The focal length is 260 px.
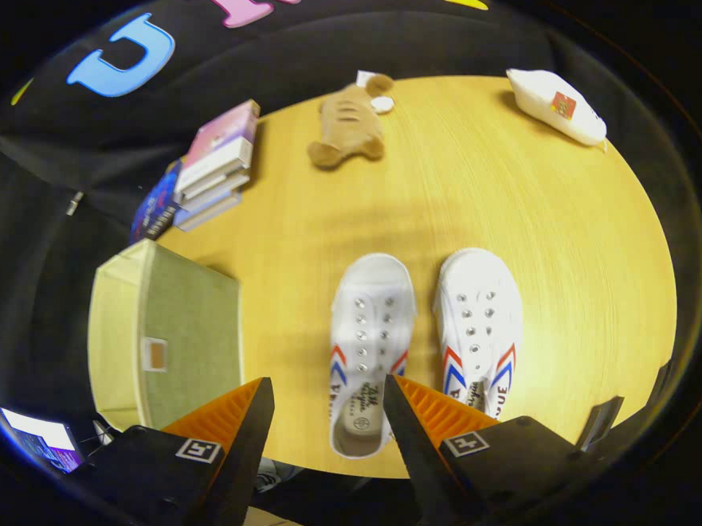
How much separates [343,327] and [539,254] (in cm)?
24.1

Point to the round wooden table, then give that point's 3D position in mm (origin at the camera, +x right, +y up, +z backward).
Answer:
[528, 219], at (218, 64, -262)

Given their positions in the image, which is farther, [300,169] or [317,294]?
[300,169]

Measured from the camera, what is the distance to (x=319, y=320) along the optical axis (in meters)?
0.315

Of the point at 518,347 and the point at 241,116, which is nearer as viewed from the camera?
the point at 518,347

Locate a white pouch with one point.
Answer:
(556, 107)

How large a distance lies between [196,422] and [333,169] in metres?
0.421

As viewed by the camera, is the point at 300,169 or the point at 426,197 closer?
the point at 426,197

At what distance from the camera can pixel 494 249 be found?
0.877 feet

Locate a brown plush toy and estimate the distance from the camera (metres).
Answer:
(349, 127), 0.345 metres

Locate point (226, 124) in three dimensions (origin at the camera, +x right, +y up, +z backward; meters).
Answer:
(-0.247, 0.337, -0.426)

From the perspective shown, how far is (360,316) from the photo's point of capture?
25.5 centimetres

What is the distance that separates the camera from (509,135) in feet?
1.020

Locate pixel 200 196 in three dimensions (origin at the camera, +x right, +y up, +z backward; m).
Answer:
(-0.279, 0.148, -0.420)

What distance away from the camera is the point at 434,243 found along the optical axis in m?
0.297

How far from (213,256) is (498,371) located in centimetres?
46.0

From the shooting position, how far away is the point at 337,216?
365 mm

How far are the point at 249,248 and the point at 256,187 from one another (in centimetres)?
15.1

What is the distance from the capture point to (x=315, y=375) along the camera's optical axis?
288 mm

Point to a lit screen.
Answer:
(43, 441)

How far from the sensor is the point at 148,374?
18.0 cm

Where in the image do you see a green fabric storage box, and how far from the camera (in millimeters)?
[174,339], 230 millimeters
